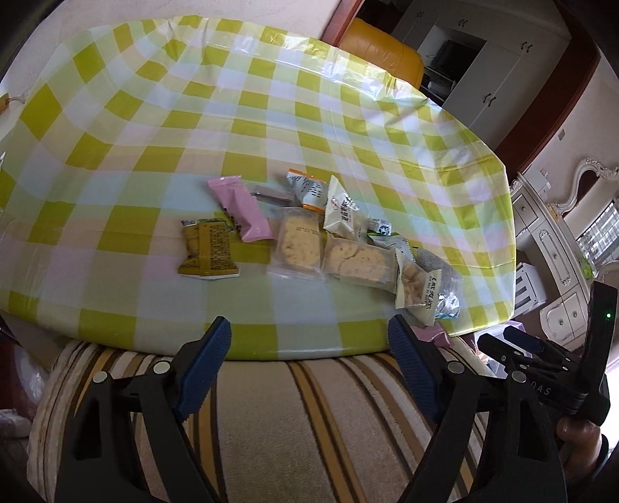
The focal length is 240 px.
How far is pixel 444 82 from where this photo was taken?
2.028m

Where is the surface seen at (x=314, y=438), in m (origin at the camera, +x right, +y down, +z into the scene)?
(0.002, 0.100, 0.105)

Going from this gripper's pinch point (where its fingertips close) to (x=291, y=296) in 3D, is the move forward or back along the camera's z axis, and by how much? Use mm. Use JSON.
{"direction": "forward", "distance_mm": 75}

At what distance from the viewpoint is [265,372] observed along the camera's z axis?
0.149 meters

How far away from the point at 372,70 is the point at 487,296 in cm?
60.1

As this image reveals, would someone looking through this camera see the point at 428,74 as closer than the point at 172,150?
No

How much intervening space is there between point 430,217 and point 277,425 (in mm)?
403

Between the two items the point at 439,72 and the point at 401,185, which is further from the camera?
the point at 439,72

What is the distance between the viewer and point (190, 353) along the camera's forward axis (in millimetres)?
78

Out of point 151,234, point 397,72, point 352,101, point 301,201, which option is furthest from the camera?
point 397,72

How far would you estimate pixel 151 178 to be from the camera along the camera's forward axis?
0.214 metres

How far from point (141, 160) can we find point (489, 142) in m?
2.207

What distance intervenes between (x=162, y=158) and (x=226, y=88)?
25.3 centimetres

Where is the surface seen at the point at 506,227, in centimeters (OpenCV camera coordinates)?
(42.6, -6.5, 38.5)

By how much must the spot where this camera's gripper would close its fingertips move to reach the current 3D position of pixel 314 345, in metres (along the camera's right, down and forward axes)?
(0.004, 0.038, 0.059)

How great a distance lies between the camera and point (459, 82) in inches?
59.74

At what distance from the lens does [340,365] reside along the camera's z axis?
0.178 meters

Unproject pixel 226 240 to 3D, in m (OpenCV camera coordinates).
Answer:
(-0.068, -0.014, 0.186)

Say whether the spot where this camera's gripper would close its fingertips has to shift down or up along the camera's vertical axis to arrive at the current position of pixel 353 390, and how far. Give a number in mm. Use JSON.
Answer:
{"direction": "down", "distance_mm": 56}

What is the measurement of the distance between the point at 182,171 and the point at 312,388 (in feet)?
0.843

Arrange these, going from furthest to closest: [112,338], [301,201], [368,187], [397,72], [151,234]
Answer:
[397,72]
[368,187]
[301,201]
[151,234]
[112,338]

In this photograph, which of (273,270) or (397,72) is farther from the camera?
(397,72)

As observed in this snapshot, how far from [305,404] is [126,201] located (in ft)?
0.806

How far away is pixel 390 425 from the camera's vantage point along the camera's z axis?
11.9cm

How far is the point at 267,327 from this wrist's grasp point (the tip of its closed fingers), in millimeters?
66

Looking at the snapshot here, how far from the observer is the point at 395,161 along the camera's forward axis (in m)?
0.450

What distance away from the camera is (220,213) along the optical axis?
0.225 m
